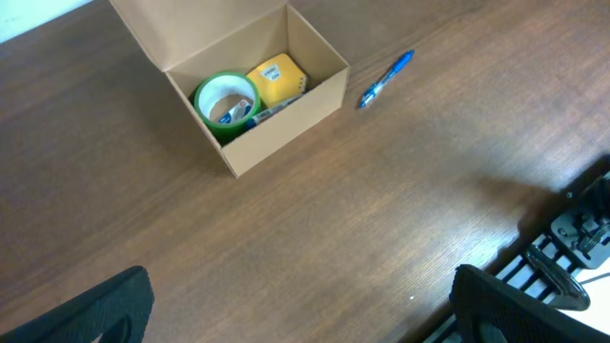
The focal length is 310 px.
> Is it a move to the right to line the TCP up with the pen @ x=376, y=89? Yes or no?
Yes
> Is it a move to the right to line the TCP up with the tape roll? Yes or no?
No
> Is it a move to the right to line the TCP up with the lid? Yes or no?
No
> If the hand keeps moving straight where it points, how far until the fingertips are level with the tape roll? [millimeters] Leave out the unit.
392
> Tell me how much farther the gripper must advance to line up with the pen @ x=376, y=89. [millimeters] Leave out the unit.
416
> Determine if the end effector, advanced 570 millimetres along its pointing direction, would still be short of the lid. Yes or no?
No
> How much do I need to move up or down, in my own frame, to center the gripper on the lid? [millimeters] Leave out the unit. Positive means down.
-66
